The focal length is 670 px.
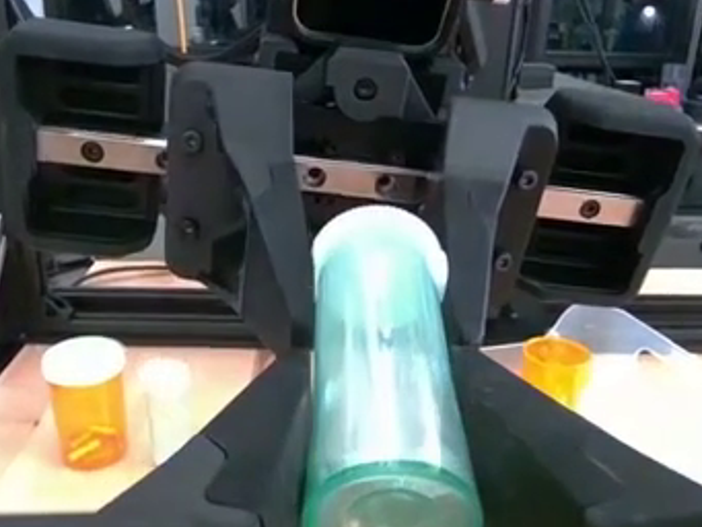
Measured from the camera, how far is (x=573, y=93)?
18.1 cm

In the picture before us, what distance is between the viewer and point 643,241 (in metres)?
0.191

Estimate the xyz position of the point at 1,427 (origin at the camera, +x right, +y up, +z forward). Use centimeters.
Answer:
(-22.2, -10.4, 41.2)

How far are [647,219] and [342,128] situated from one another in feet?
0.289

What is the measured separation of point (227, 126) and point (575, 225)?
0.340 ft

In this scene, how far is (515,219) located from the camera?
0.172m

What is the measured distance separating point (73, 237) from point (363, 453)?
13.9cm

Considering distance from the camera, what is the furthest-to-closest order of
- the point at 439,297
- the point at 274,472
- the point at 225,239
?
the point at 225,239 > the point at 439,297 > the point at 274,472

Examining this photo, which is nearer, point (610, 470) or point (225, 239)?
point (610, 470)

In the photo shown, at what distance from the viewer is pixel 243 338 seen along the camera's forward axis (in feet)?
1.720

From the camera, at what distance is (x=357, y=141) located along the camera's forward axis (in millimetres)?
180

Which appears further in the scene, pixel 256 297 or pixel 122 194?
pixel 122 194

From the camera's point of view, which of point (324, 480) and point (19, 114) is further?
point (19, 114)

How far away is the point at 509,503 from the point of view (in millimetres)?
76

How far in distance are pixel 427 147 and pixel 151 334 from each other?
0.394m

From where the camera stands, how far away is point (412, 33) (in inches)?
7.29

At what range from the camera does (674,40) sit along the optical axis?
3.428 meters

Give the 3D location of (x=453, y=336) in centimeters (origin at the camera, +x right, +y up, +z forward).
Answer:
(1.8, -1.3, 11.8)

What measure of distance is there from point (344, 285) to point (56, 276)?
1.576 feet

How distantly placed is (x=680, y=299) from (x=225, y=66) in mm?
549

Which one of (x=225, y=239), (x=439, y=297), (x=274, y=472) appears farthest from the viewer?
(x=225, y=239)

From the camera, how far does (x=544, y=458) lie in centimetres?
6.9

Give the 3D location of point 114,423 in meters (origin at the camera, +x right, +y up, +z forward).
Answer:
(-0.134, -0.090, 0.371)
